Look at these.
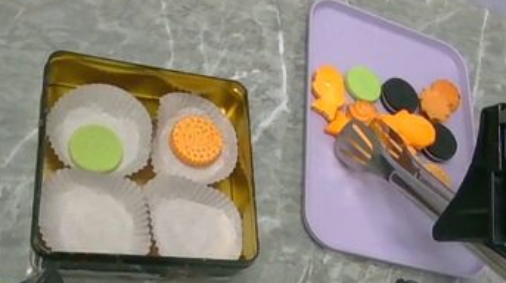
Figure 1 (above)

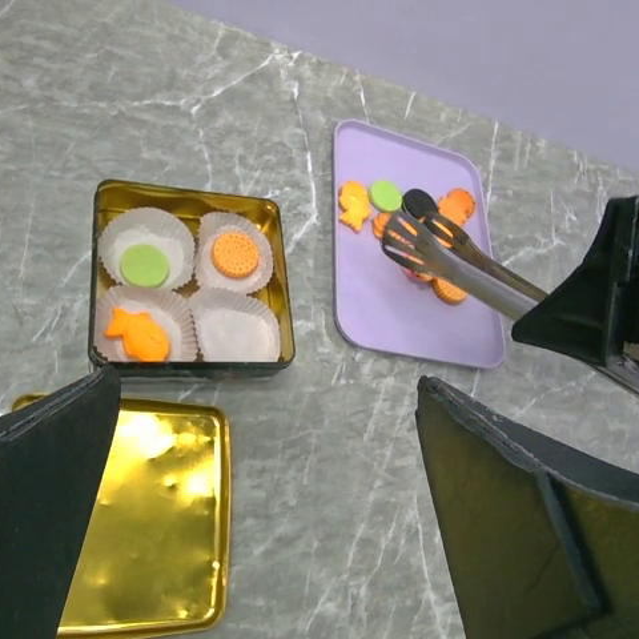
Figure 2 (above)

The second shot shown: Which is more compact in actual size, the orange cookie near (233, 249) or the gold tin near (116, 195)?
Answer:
The orange cookie.
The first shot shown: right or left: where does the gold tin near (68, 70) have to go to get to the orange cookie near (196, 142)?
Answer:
Right.
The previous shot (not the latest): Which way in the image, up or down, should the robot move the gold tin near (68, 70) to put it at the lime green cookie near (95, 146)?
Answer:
Down.
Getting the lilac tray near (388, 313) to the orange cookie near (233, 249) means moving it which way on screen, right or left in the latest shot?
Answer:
Left.
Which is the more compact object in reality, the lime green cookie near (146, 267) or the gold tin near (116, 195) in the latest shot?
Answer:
The lime green cookie.
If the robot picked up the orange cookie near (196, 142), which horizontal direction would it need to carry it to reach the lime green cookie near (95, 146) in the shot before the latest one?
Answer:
Left.
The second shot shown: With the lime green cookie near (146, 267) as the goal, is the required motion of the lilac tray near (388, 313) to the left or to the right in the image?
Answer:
Left.
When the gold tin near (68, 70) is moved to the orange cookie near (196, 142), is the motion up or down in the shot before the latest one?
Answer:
Down.
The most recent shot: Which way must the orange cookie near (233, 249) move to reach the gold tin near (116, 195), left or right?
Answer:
Left.
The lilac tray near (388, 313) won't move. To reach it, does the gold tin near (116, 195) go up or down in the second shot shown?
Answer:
Down.
